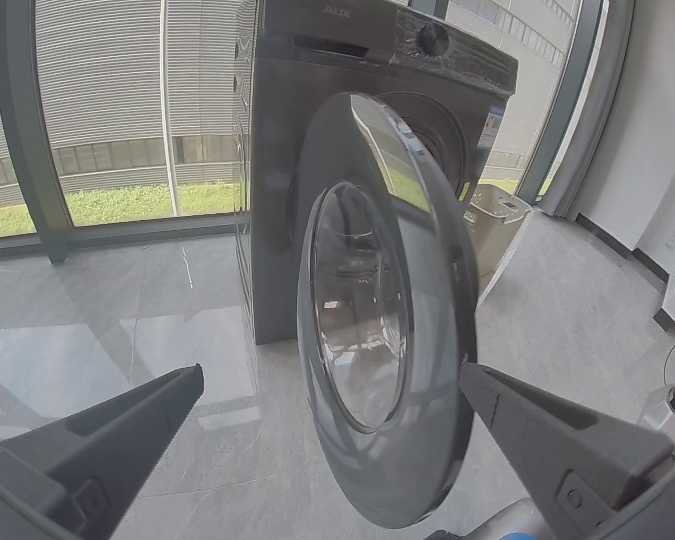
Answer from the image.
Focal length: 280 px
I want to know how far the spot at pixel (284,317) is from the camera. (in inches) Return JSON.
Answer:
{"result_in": 27.7}
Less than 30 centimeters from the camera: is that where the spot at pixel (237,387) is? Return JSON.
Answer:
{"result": false}
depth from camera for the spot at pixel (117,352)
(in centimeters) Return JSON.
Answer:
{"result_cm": 63.7}
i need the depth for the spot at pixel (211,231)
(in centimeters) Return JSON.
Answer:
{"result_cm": 108.7}
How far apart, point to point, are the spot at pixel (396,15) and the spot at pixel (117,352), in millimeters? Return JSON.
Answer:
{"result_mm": 1012}
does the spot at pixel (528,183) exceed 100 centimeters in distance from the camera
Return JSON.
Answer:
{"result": true}
